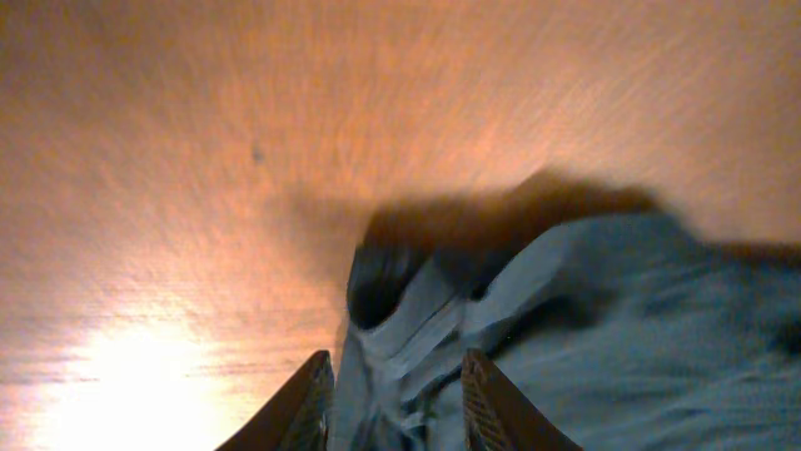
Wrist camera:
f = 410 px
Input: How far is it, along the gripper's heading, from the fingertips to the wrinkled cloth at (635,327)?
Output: 8.3 centimeters.
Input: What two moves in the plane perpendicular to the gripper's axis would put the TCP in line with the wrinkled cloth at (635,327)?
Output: 11.3 centimeters to the right, then 5.8 centimeters down.
